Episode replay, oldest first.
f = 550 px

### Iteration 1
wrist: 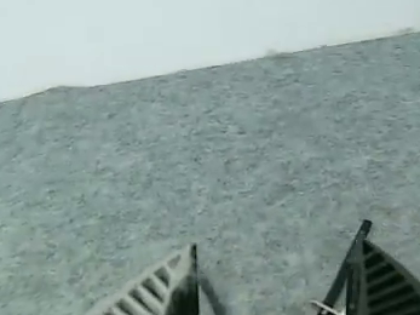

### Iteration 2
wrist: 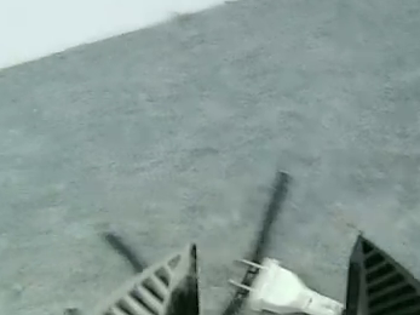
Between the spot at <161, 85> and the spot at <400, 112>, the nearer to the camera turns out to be the spot at <400, 112>.
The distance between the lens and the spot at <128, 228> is 30.0 centimetres.
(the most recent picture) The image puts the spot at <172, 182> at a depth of 32.0 centimetres.
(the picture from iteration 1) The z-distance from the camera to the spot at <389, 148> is 34.8 centimetres.
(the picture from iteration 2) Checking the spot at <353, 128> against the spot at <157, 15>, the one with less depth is the spot at <353, 128>.
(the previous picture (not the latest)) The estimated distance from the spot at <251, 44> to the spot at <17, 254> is 25.1 centimetres.
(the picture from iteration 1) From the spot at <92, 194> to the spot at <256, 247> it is 11.9 centimetres.
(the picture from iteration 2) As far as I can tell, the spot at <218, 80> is 38.3 centimetres from the camera.
